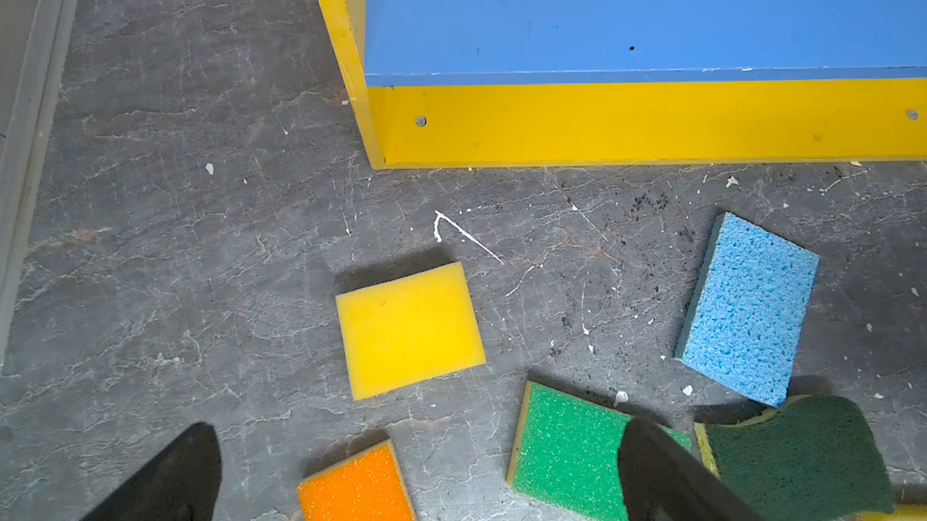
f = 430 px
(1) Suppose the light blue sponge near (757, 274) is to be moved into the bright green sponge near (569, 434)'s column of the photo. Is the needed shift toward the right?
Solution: No
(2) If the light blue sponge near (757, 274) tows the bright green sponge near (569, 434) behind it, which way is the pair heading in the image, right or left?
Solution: Right
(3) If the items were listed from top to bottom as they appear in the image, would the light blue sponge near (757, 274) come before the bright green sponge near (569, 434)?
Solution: Yes
